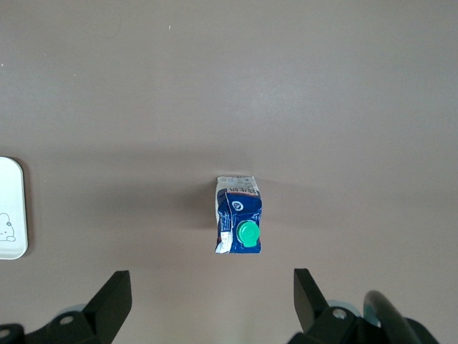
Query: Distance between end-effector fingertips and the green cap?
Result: About 8.8 in.
